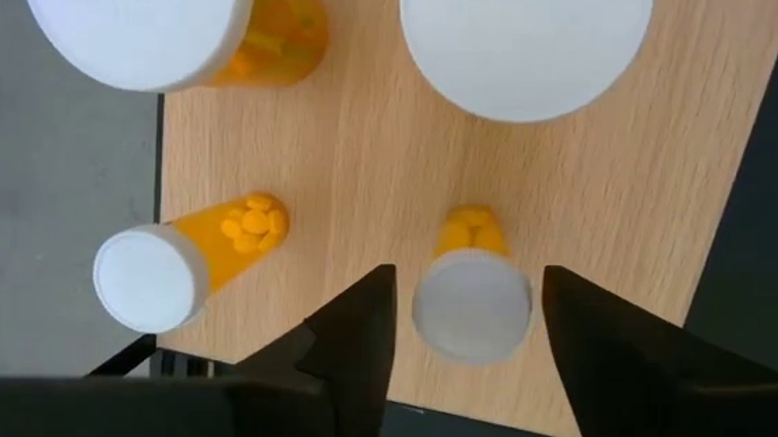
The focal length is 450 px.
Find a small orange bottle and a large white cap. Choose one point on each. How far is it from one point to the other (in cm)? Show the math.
Small orange bottle: pixel (474, 300), depth ≈ 10.2 cm
Large white cap: pixel (527, 28), depth ≈ 8.5 cm
Gap in the image plane ≈ 5.5 cm
Depth gap = 10.2 - 8.5 = 1.7 cm
Distance = √(gap in the image plane² + depth gap²) = √(5.5² + 1.7²) = 5.8 cm
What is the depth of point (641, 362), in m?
0.064
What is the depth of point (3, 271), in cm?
69.3
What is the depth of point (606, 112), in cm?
14.6
